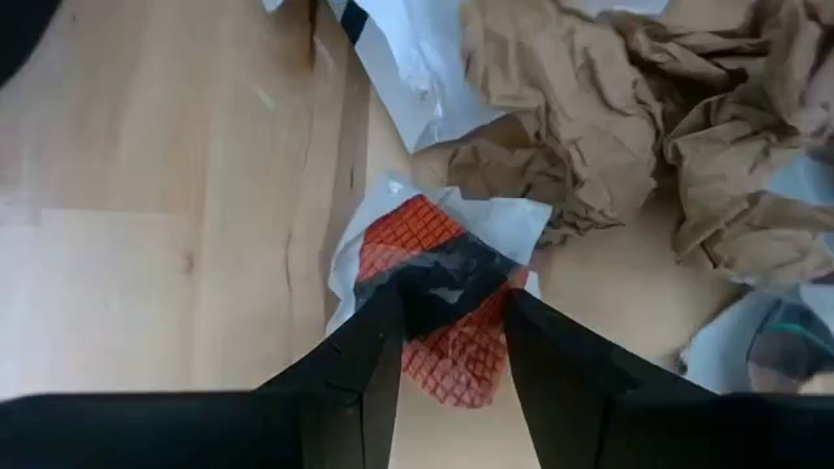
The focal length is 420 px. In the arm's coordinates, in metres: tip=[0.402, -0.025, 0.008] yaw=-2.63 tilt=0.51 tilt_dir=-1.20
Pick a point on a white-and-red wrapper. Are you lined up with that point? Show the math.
White-and-red wrapper: at (448, 365)
Going straight down, the gripper lands at: (459, 312)
Error right in the image ≈ -0.003 m
Error up in the image ≈ -0.012 m
Image right, in the arm's axes = (cos(yaw), sin(yaw)) = (cos(-2.63), sin(-2.63)) = (-0.872, -0.490)
Image up, in the arm's axes = (-sin(yaw), cos(yaw)) = (0.490, -0.872)
Move = error right × image right + error up × image up = -0.003 × (-0.872, -0.490) + (-0.012) × (0.490, -0.872) = (-0.003, 0.012) m
New position = tip + move = (0.402, -0.025) + (-0.003, 0.012) = (0.399, -0.013) m
Distance to move = √((-0.003)² + 0.012²) = 0.012 m
Lined up (within 0.02 m)? 0.012 < 0.02, so yes
